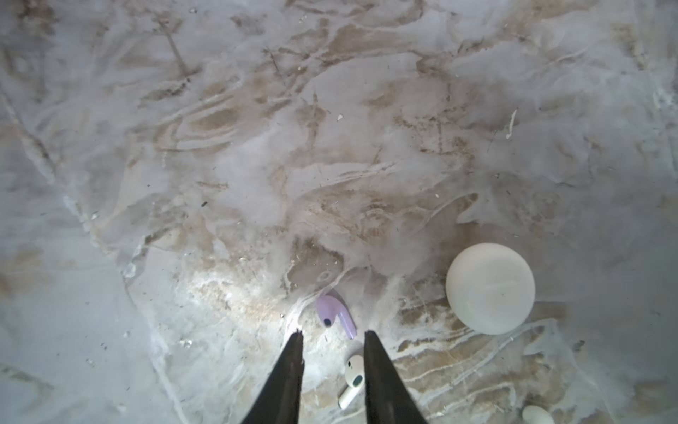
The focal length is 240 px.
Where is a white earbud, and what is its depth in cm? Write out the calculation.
Pixel: (356, 364)
Opposite edges: (348, 405), (359, 355)
Apparent size = √((359 − 348)² + (405 − 355)²) = 51 px
Actual size ≈ 3.1 cm
Distance = focal length × actual size / apparent size = 240 × 3.1 / 51 = 14.6 cm
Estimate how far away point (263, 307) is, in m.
0.146
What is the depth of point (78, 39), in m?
0.136
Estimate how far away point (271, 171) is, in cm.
14.4
